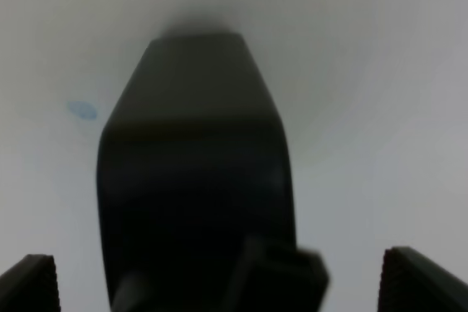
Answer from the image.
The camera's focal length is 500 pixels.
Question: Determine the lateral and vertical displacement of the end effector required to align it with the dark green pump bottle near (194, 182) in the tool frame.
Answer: 0.6 cm to the left / 3.1 cm up.

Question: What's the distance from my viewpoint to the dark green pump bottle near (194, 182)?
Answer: Roughly 9.7 cm.

